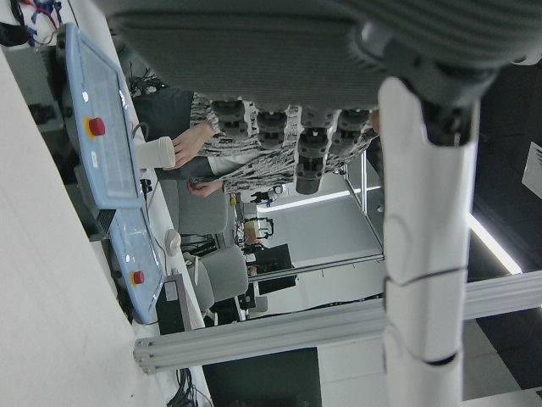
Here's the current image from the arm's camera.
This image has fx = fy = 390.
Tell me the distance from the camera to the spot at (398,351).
approximately 20.5 cm
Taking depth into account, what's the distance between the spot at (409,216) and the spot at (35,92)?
approximately 62.8 cm
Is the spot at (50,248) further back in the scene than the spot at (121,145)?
no
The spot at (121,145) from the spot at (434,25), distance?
approximately 76.5 cm
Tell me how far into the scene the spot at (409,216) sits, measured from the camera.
approximately 13.2 cm
